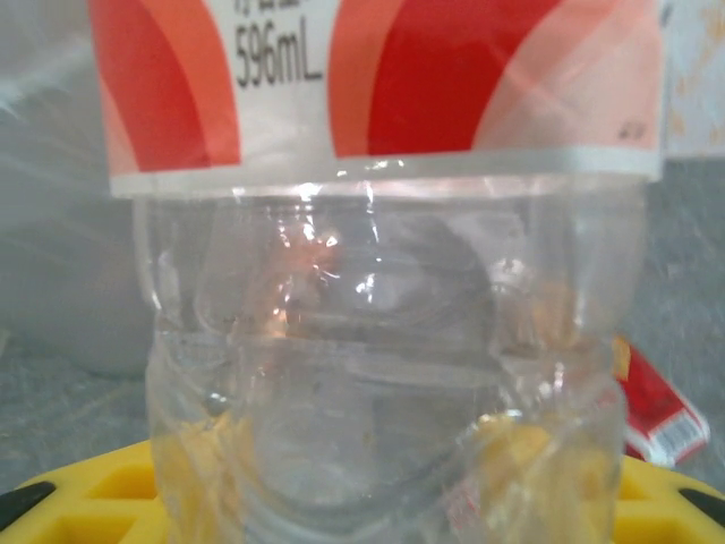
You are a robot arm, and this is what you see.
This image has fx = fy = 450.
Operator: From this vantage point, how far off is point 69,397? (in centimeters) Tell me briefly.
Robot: The depth is 37.4 centimetres.
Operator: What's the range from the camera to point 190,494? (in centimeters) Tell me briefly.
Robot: It's roughly 6.4 centimetres from the lens.
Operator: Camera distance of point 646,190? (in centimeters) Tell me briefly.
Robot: Around 48.6 centimetres.
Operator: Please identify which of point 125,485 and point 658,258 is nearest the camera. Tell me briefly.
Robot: Point 125,485 is closer.
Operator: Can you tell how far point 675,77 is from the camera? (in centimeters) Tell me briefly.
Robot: That's 43.4 centimetres.
